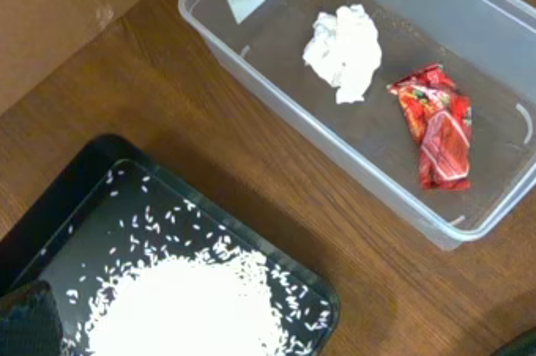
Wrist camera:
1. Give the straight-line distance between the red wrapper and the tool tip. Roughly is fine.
37 centimeters.
